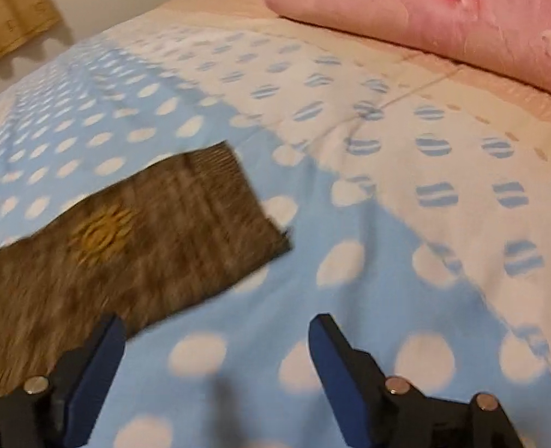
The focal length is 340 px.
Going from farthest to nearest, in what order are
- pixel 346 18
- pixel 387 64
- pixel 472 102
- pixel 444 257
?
pixel 346 18
pixel 387 64
pixel 472 102
pixel 444 257

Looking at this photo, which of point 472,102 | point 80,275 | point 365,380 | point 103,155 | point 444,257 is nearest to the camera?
point 365,380

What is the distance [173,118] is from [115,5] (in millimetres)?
1895

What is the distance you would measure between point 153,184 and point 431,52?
14.84 inches

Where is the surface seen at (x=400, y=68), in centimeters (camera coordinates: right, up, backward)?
(15.2, 17.7, -34.1)

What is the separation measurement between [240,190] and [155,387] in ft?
0.48

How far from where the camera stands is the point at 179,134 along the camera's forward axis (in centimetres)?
31.0

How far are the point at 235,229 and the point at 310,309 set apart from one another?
0.08 metres

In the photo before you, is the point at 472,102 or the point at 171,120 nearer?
the point at 472,102

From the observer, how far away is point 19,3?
1.14 metres

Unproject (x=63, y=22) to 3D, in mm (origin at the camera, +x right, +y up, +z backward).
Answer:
(-1178, 1224, -1411)

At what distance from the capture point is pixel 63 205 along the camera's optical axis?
0.887 feet

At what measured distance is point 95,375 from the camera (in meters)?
0.07

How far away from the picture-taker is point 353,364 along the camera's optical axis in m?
0.08

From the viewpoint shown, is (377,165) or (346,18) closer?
(377,165)

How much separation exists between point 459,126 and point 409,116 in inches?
1.82

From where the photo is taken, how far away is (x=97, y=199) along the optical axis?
25.9 centimetres

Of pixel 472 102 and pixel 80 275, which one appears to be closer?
pixel 80 275

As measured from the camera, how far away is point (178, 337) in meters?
0.17

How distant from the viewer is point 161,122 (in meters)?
0.34

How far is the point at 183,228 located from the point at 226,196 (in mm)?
40

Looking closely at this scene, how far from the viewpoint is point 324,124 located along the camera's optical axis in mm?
276

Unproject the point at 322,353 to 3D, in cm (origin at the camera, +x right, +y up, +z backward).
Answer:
(1.5, -3.9, -9.7)
